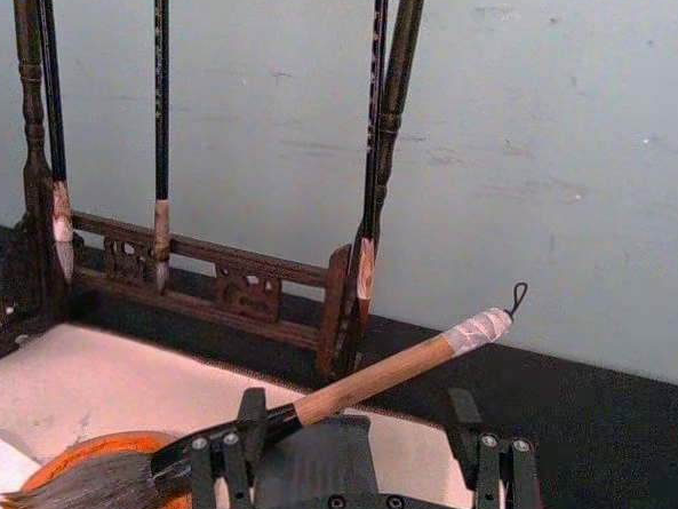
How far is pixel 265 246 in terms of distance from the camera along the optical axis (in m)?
0.48

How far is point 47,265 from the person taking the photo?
1.117ft

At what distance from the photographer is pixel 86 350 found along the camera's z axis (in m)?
0.35

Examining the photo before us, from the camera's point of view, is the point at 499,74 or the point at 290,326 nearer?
the point at 290,326

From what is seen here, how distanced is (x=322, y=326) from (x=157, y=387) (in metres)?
0.13

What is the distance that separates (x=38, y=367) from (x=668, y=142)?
0.51m

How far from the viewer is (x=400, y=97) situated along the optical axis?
24.5 centimetres

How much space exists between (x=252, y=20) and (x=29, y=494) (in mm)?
389

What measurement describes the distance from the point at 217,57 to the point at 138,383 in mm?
301

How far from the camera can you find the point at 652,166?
364 mm

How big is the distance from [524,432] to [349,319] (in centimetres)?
16.5

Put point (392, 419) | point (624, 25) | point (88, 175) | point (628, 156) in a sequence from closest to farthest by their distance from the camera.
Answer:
1. point (392, 419)
2. point (624, 25)
3. point (628, 156)
4. point (88, 175)

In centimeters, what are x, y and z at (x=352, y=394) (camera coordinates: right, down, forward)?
(0.7, 7.0, 22.6)

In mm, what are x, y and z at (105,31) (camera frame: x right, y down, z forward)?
(-234, -224, 448)

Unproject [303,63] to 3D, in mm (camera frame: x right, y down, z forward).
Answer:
(-32, -173, 408)

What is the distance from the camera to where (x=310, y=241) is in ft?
1.53

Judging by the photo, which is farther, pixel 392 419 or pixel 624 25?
pixel 624 25

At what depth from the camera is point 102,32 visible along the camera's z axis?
0.45m

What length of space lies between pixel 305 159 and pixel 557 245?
0.24 metres

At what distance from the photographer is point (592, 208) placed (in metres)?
0.39

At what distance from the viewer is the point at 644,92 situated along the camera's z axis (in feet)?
1.14

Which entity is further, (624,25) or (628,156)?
(628,156)

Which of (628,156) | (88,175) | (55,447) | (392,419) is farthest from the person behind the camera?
(88,175)
